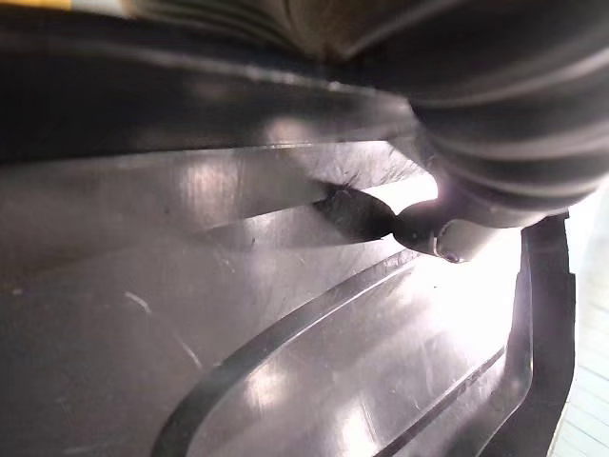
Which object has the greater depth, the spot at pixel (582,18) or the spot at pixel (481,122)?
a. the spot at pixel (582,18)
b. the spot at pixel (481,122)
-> b.
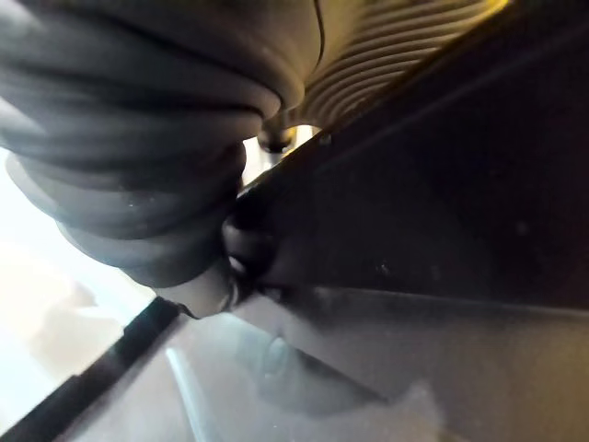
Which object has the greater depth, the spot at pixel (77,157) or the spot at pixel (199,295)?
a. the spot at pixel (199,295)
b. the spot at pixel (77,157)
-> a.
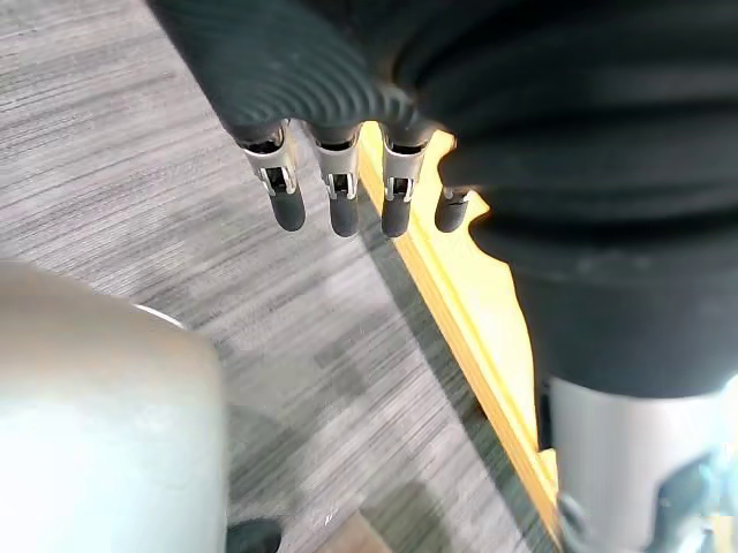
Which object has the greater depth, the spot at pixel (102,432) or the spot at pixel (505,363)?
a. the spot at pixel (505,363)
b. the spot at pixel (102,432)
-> a.
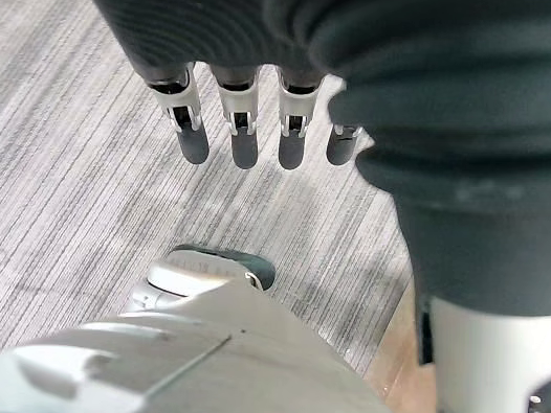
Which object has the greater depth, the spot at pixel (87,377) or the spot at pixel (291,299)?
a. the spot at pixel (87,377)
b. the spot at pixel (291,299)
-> b.
